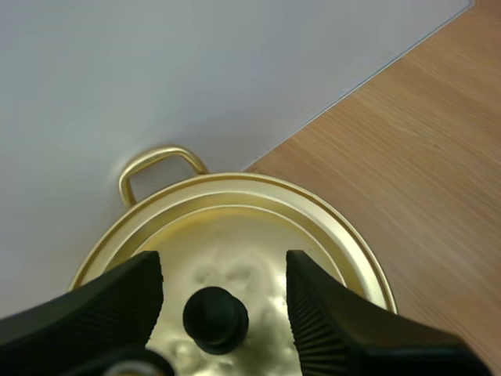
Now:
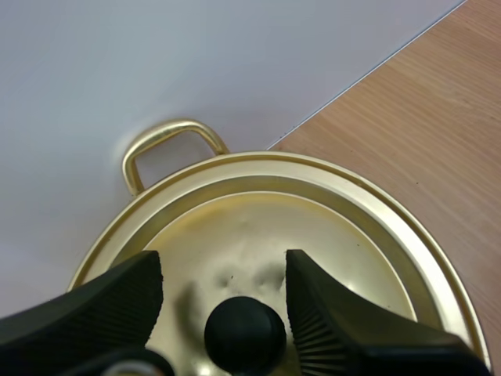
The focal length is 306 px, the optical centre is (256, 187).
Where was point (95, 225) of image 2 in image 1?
[91, 234]
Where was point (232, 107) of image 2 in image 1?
[213, 134]
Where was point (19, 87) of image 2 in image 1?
[43, 123]
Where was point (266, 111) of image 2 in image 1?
[242, 137]
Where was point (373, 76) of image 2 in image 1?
[339, 106]
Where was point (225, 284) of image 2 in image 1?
[202, 280]
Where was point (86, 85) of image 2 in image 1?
[93, 120]
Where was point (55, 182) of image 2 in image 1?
[61, 196]
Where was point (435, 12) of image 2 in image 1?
[391, 54]
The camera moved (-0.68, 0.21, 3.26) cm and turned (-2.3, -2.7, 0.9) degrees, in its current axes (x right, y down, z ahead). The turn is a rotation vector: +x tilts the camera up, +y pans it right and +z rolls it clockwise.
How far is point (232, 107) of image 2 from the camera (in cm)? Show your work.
Match in image 1: (213, 134)
Lens distortion: small
With the camera's turn undone = (213, 134) rotated by (2.3, 2.7, -0.9) degrees = (226, 122)
Disparity in y = 122 - 107 = 15 px
Pixels from centre = 122 - 187 = -65 px
Depth = (focal length · move down - pixels from centre · move ahead) / disparity = (306 · 0.21 - (-65) · 3.26) / 15 = (64.26 - (-211.9)) / 15 = 276.16 / 15 = 18.4 cm
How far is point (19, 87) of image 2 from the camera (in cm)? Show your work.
Match in image 1: (43, 123)
Lens distortion: small
With the camera's turn undone = (43, 123) rotated by (2.3, 2.7, -0.9) degrees = (61, 115)
Disparity in x = 61 - 19 = 42 px
Pixels from centre = 61 - 256 = -195 px
Depth = (focal length · move right - pixels from centre · move ahead) / disparity = (306 · (-0.68) - (-195) · 3.26) / 42 = (-208.08 - (-635.7)) / 42 = 427.62 / 42 = 10.2 cm
